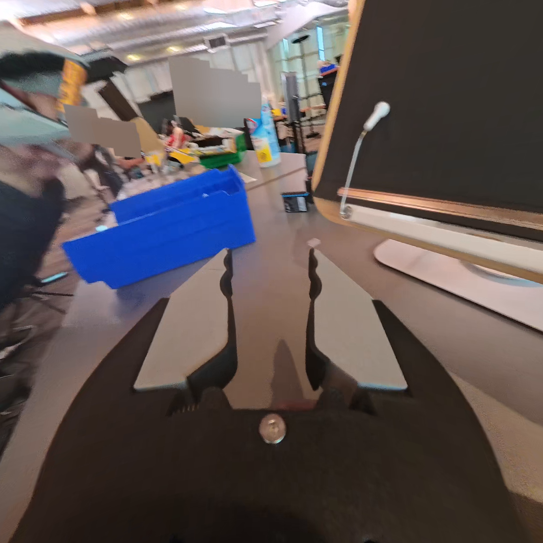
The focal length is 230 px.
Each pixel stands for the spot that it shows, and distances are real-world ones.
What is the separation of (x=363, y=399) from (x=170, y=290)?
0.341 metres

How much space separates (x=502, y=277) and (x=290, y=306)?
0.207 meters

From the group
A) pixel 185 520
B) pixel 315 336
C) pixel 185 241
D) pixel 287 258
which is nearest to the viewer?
pixel 185 520

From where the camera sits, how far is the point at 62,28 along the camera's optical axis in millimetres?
3884

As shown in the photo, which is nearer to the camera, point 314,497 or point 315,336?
point 314,497

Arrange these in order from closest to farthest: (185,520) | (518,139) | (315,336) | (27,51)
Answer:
(185,520), (315,336), (518,139), (27,51)

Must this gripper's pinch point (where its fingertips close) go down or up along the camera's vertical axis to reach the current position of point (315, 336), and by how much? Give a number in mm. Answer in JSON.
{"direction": "down", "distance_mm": 36}

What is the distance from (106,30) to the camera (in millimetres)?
4136

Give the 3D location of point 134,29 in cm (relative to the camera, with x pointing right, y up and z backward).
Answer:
(-261.0, 461.9, -434.9)

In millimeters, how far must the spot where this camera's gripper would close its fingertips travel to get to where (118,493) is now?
127

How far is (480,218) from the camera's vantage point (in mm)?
143

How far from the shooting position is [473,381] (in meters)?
0.161

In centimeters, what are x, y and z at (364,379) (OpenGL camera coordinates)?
(2.6, -3.0, -6.4)

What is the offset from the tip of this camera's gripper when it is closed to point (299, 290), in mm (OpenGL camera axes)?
(34, -38, -128)

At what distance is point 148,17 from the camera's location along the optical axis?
4290mm

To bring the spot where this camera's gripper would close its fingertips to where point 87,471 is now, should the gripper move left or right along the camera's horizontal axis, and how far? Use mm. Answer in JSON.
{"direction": "left", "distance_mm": 37}

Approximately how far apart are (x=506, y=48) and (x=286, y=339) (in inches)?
10.04

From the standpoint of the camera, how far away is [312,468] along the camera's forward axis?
44 millimetres

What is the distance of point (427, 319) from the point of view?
0.680ft

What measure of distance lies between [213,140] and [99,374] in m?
1.105

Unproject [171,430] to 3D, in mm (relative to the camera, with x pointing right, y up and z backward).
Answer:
(-22, -34, -49)

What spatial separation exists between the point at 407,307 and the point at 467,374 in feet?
0.230

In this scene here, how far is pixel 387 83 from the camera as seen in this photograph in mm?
192

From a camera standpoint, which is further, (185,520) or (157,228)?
(157,228)

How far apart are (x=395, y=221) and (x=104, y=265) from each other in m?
0.404

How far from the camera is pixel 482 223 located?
0.144 metres
